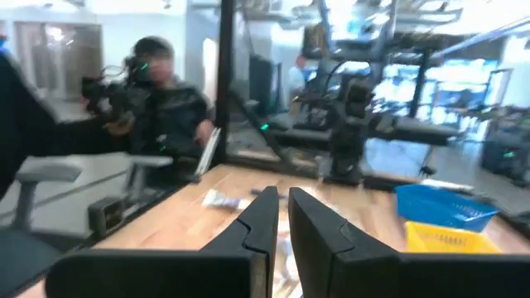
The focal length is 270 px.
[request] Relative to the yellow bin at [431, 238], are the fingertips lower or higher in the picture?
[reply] Higher.
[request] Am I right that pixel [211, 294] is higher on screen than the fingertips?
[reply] No.
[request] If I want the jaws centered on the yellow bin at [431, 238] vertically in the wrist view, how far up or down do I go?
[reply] Down: 23.3 cm.
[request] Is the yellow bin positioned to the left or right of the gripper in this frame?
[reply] Right.
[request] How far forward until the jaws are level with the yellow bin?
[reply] ~26.4 cm.
